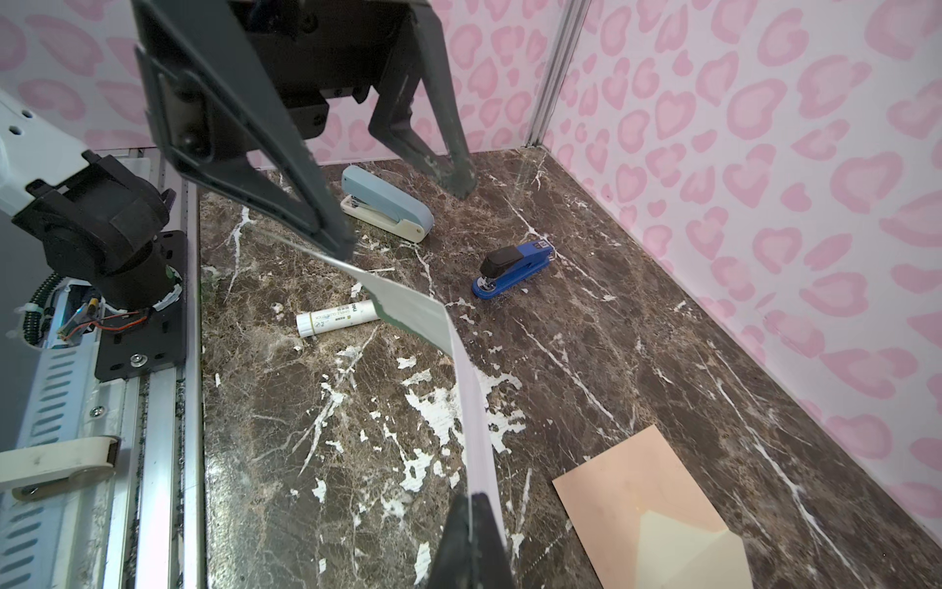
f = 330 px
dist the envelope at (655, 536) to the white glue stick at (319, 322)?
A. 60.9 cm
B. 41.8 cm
B. 41.8 cm
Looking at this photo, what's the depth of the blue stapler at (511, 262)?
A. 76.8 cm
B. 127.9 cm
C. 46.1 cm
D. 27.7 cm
C. 46.1 cm
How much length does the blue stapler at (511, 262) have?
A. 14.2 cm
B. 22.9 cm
A. 14.2 cm
